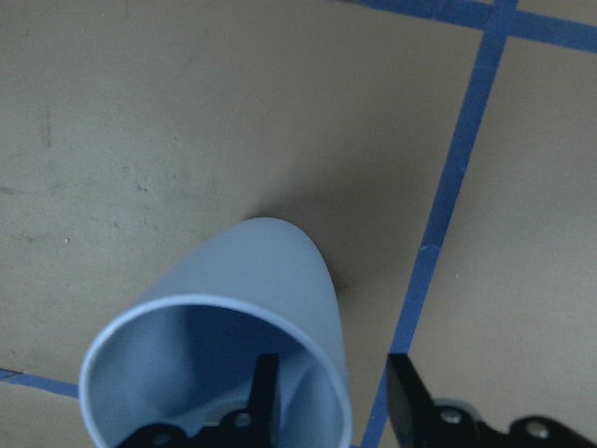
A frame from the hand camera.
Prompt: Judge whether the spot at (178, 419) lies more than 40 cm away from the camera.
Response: no

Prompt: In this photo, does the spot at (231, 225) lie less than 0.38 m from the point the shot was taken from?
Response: yes

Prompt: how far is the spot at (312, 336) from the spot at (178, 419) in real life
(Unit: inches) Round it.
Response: 3 in

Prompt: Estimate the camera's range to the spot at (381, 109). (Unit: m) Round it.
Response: 0.19 m

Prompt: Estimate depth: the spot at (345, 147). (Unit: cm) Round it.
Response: 20 cm

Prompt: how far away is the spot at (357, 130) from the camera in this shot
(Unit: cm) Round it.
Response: 19 cm

